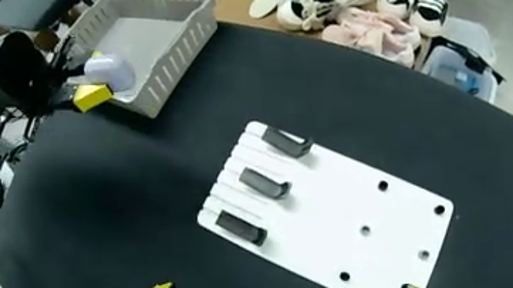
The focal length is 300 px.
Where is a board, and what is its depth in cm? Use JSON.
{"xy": [377, 234], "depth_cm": 34.7}
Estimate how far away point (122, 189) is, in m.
0.415
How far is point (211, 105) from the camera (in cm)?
44.4
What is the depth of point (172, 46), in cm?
39.5
